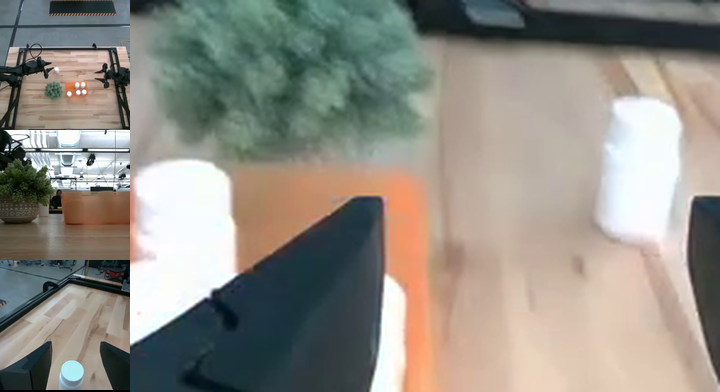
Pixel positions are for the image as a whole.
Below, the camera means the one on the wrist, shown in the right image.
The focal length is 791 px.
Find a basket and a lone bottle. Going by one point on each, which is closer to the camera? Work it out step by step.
Basket: at (401, 242), depth: about 32.9 cm
Lone bottle: at (639, 168), depth: about 43.3 cm
Depths: 32.9 < 43.3
Closer: basket
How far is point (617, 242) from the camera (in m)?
0.446
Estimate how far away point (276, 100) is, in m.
0.382
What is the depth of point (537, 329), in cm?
36.9
